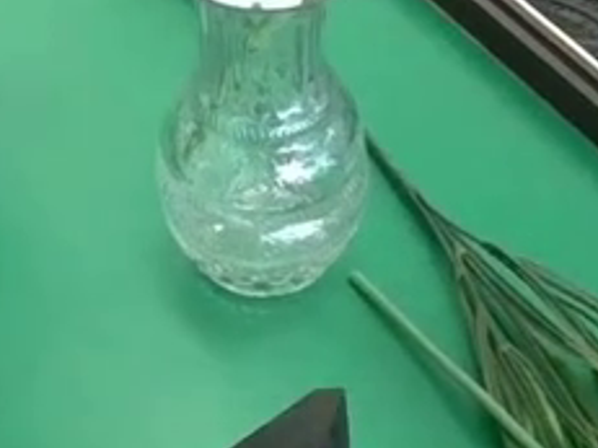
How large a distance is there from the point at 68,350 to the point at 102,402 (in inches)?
0.99

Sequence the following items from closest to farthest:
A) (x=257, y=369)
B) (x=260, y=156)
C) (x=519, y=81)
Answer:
(x=260, y=156) → (x=257, y=369) → (x=519, y=81)

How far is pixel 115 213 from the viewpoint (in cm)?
35.6

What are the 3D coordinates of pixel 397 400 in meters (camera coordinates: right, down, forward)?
(0.037, 0.065, 0.304)

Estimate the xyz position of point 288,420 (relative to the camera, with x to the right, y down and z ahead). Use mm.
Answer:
(-1, 22, 94)

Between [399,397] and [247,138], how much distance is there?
0.358 ft

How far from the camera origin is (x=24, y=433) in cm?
29.6

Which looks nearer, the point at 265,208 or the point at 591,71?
the point at 265,208

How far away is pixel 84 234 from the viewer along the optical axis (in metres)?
0.349

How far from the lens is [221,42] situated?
0.830 feet

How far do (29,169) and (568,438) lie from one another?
0.243m

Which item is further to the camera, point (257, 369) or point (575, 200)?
point (575, 200)

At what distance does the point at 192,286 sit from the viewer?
0.335 meters

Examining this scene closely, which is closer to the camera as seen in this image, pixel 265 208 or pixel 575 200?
pixel 265 208

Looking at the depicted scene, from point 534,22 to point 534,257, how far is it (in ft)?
0.446

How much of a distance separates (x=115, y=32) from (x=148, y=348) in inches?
6.94

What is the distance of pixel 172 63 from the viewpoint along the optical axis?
0.413 meters

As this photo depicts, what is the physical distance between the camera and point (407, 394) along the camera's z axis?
305 millimetres

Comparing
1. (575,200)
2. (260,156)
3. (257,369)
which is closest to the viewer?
(260,156)

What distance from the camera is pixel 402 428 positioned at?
296 mm

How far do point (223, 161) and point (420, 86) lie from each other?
0.160 metres

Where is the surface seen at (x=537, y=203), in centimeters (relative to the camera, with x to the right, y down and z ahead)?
(10.7, -0.9, 36.5)

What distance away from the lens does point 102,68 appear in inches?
16.10
